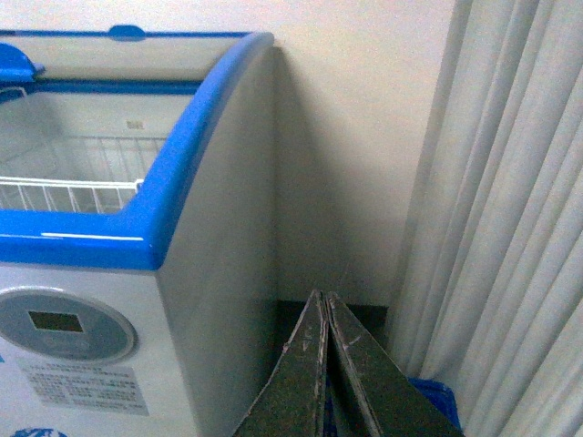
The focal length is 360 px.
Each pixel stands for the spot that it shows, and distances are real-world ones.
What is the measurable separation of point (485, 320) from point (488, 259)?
0.323 feet

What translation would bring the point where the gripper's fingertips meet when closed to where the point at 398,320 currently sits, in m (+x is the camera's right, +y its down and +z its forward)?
(0.240, 0.206, 0.742)

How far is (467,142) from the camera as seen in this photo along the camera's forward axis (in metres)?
0.522

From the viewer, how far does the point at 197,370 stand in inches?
12.40

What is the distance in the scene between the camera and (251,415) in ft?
0.196

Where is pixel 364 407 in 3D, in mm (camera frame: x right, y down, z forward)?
(13, 33, 64)

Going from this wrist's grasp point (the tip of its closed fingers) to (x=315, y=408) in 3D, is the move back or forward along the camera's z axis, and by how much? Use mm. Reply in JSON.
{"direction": "back", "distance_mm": 39}

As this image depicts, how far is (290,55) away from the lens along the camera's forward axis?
2.206 feet

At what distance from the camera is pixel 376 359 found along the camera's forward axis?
0.236 ft

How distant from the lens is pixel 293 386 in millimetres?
65

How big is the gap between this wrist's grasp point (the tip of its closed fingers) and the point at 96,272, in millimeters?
191

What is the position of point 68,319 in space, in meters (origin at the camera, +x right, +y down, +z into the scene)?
(-0.161, 0.069, 0.259)

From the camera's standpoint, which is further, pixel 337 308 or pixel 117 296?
pixel 117 296

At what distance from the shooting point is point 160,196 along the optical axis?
246 mm

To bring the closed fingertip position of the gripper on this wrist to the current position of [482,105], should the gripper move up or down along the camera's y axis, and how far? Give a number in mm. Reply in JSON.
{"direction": "up", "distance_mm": 183}

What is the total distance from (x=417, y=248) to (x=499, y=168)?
291 mm

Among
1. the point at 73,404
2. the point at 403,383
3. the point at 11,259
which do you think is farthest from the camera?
the point at 73,404

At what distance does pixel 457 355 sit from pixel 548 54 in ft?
1.555

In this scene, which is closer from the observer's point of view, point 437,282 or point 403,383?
point 403,383

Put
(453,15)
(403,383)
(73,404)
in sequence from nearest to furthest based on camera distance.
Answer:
(403,383) → (73,404) → (453,15)

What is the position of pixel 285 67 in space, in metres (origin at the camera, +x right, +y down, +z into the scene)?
(-0.012, -0.294, 0.685)

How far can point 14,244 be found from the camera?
22.6cm

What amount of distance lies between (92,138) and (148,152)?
0.116 meters

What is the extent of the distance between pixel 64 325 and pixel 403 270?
73.2 cm

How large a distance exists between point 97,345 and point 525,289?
0.454 m

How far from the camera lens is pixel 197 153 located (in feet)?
0.939

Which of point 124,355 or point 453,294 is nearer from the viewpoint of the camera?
point 124,355
